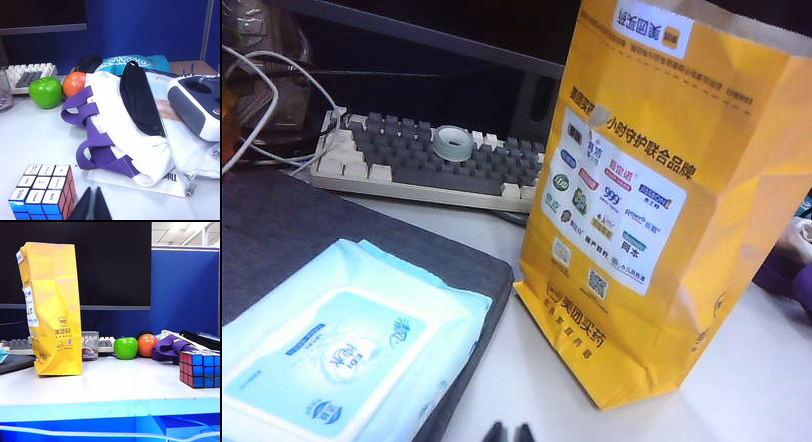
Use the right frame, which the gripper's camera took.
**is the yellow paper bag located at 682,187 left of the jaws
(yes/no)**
no

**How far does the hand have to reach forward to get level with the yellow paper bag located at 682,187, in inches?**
Approx. 7.2 in.

